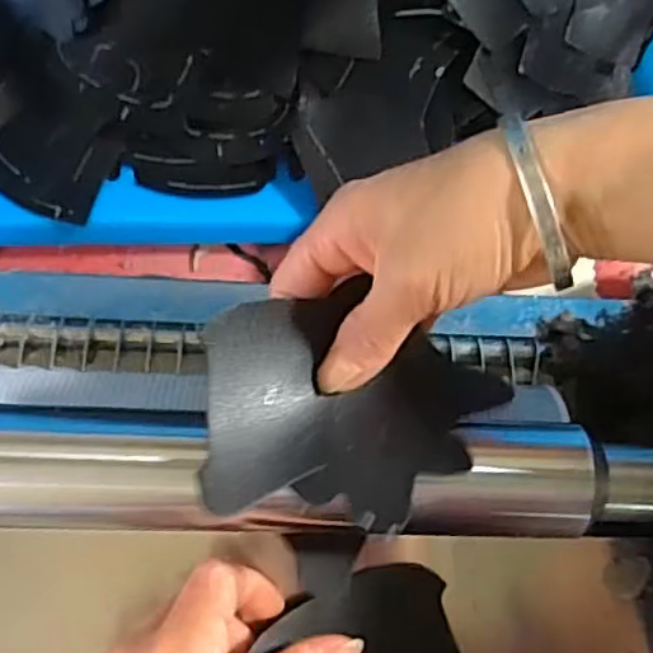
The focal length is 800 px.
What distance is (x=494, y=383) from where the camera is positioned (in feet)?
0.999

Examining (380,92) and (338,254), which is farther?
(380,92)

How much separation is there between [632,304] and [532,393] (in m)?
0.078

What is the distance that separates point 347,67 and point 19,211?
203mm

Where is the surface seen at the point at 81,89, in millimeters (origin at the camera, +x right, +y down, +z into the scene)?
(-135, -129, 462)

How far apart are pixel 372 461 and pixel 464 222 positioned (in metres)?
0.085

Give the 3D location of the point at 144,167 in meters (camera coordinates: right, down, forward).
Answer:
(-0.107, -0.092, 0.488)

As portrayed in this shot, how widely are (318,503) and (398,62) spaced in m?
0.303

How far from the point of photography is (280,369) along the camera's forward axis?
0.906 ft

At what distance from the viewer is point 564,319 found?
37.5 cm

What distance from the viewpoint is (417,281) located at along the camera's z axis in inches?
9.93

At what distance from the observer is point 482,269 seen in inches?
9.81

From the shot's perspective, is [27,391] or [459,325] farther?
[459,325]

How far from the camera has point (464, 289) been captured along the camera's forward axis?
25.3 cm

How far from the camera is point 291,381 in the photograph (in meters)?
0.279

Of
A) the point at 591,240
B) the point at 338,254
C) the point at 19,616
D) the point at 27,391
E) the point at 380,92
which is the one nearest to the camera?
the point at 591,240

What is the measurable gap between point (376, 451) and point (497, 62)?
29.1 cm

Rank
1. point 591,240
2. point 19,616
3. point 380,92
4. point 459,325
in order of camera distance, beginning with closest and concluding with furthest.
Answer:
point 591,240 < point 459,325 < point 380,92 < point 19,616

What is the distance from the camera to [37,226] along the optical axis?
469 millimetres

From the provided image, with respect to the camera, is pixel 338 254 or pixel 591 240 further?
pixel 338 254

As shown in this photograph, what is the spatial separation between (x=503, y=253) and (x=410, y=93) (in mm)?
252

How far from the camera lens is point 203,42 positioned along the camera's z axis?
1.475 feet

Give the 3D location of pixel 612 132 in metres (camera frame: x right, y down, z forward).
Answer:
(0.082, -0.054, 0.234)
